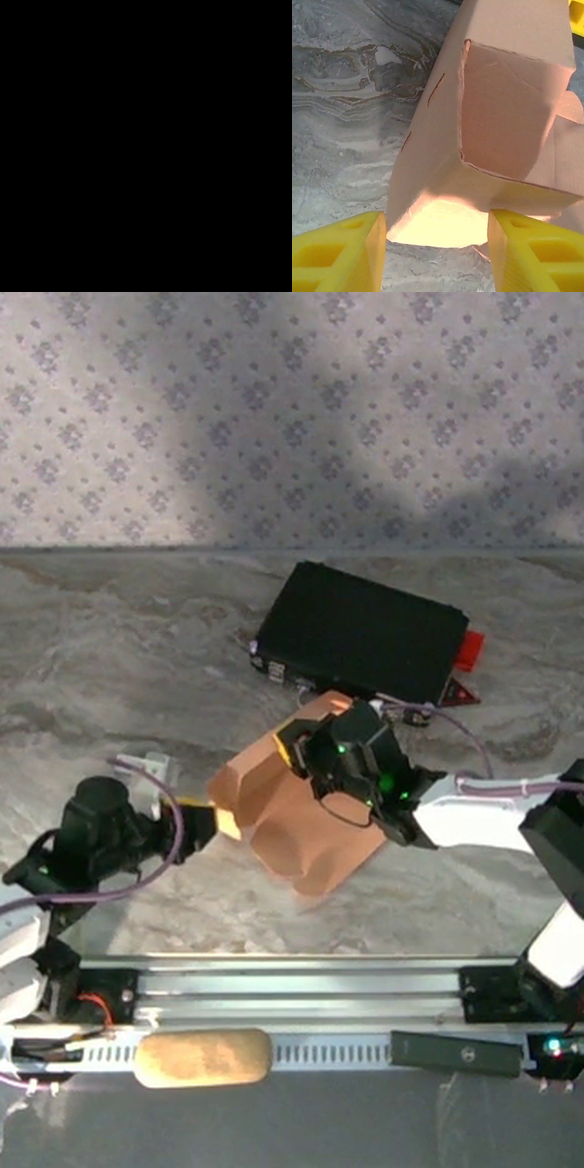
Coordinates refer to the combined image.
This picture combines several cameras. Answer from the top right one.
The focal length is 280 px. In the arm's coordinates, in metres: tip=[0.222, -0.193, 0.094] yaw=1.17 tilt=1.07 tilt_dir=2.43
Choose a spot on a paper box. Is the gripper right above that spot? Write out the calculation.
Paper box: pixel (514, 112)
Spot straight below the gripper: (396, 239)
Error right in the image ~ 0.019 m
Error up in the image ~ 0.035 m
Image right, in the arm's axes = (cos(yaw), sin(yaw)) = (cos(1.17), sin(1.17)) = (0.390, 0.921)
Image up, in the arm's axes = (-sin(yaw), cos(yaw)) = (-0.921, 0.390)
Move = error right * image right + error up * image up = 0.019 * (0.390, 0.921) + 0.035 * (-0.921, 0.390) = (-0.025, 0.031) m
Goal = tip + move = (0.222, -0.193) + (-0.025, 0.031) = (0.197, -0.162) m
Distance to move = sqrt((-0.025)**2 + 0.031**2) = 0.040 m
Lined up (within 0.02 m)? 0.040 >= 0.02, so no
